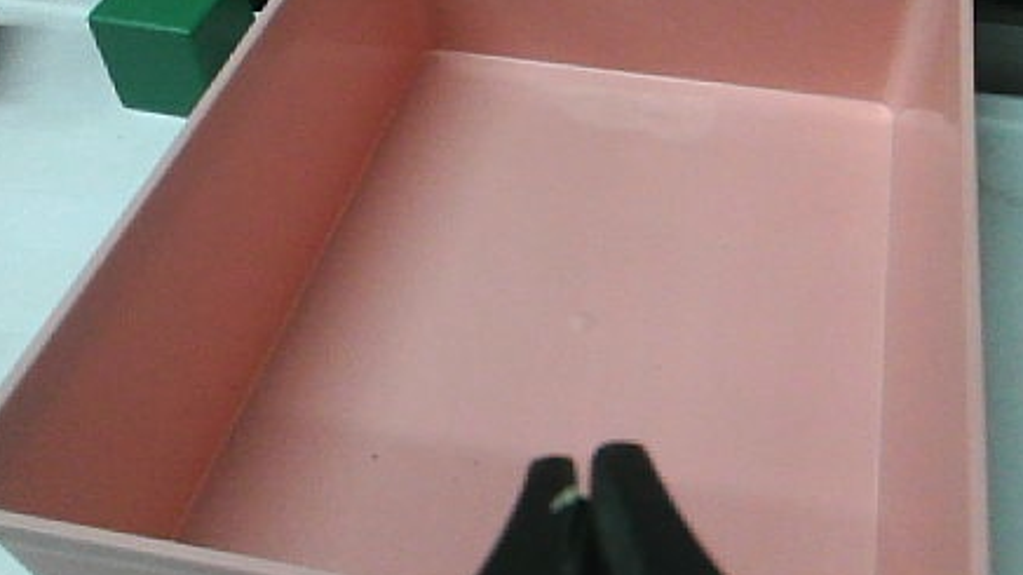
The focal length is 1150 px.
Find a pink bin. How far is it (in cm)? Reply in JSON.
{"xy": [578, 156], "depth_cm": 49.2}
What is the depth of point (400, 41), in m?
0.512
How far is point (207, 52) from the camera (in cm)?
49.4
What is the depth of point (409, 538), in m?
0.367
